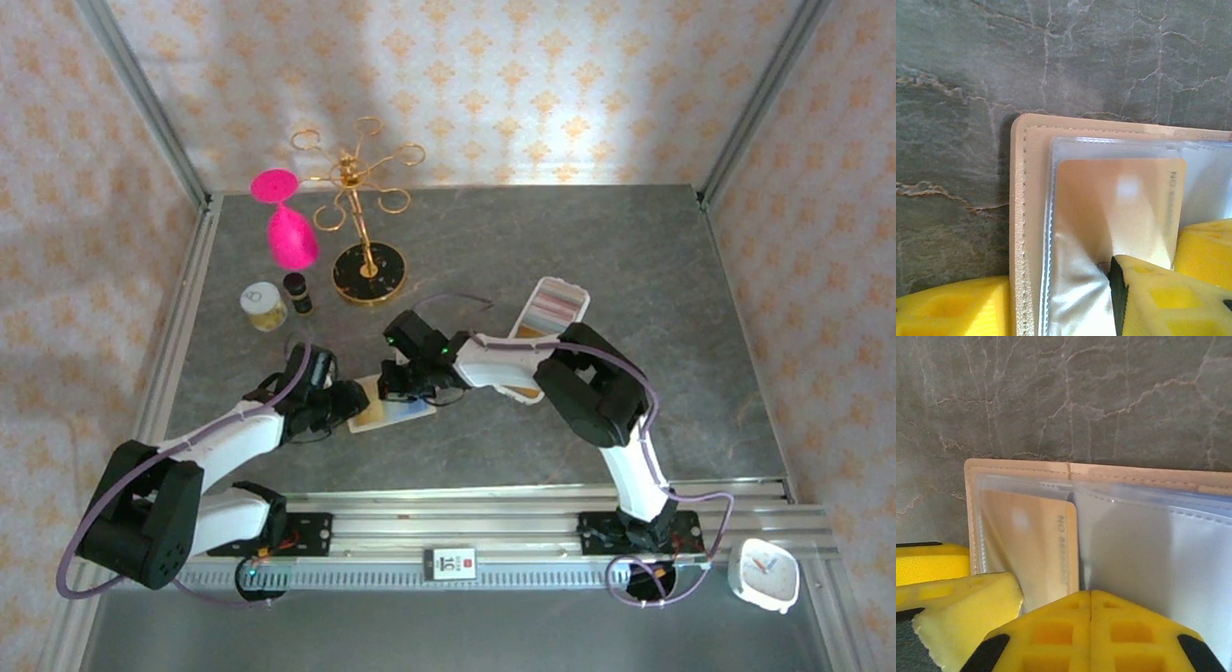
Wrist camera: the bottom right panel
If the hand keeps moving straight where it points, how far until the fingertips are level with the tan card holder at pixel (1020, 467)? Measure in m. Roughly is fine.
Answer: 0.03 m from the fingertips.
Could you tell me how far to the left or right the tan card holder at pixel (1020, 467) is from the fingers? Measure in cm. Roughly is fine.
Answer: Roughly 3 cm to the left.
